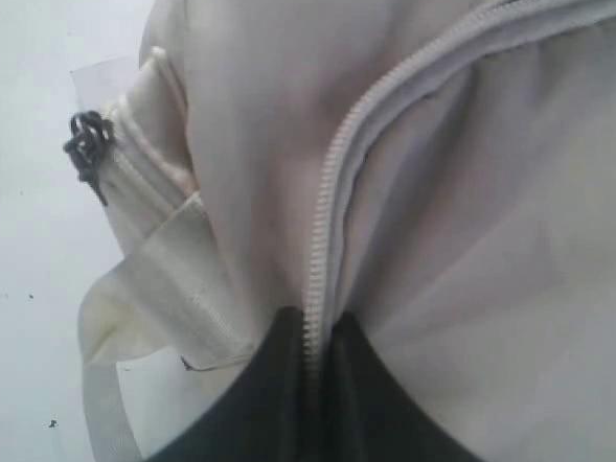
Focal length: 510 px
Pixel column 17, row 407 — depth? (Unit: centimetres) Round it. 24
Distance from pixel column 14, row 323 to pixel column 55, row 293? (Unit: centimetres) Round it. 2
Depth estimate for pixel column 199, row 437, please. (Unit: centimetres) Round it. 7
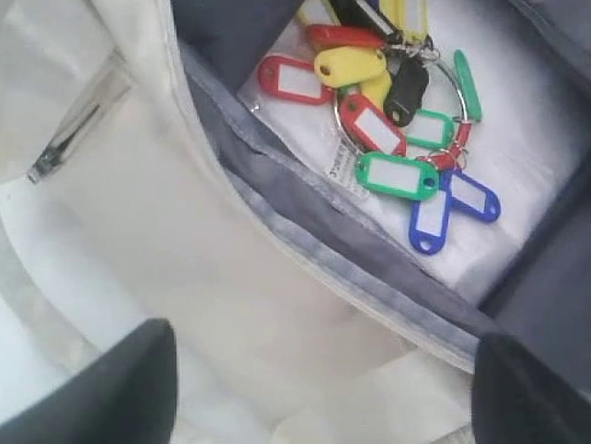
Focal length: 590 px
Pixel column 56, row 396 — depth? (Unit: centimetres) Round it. 9
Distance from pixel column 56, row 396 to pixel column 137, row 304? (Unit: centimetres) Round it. 28
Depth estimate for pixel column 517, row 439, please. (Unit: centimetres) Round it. 10
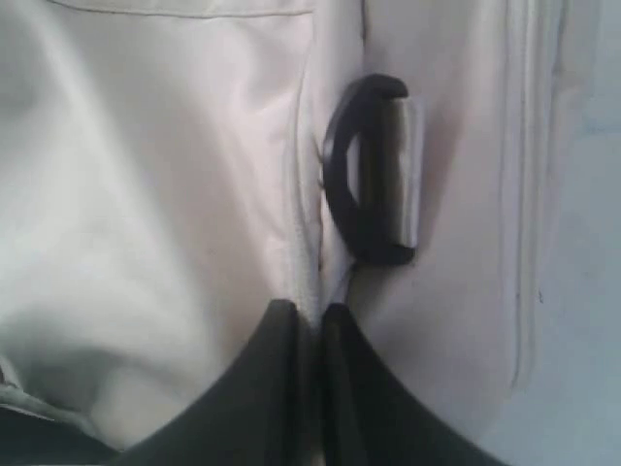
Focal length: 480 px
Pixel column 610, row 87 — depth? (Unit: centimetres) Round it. 28
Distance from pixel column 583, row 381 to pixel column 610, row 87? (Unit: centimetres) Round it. 17
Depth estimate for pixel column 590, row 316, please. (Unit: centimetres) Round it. 27
